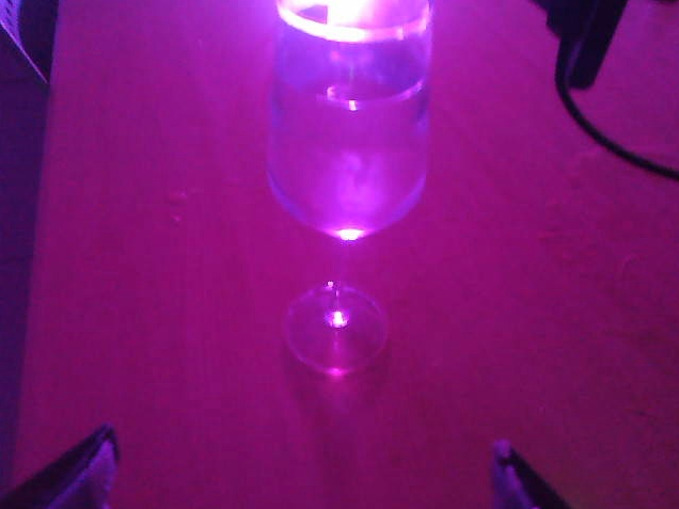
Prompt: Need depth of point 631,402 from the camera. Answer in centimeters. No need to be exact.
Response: The camera sees point 631,402 at a depth of 31 centimetres.

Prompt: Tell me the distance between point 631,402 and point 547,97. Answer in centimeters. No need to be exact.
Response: The distance of point 631,402 from point 547,97 is about 36 centimetres.

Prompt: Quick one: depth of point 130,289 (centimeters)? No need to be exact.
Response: Measured from the camera, point 130,289 is 36 centimetres away.

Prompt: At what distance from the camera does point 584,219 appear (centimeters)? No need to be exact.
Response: From where the picture was taken, point 584,219 is about 42 centimetres away.

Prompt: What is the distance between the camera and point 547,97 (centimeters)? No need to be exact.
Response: Looking through the camera, point 547,97 is about 55 centimetres away.

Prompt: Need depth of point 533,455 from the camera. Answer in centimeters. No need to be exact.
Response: The range from the camera to point 533,455 is 29 centimetres.

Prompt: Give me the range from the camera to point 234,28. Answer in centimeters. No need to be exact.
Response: The depth of point 234,28 is 63 centimetres.

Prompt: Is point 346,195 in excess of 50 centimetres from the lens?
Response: nope

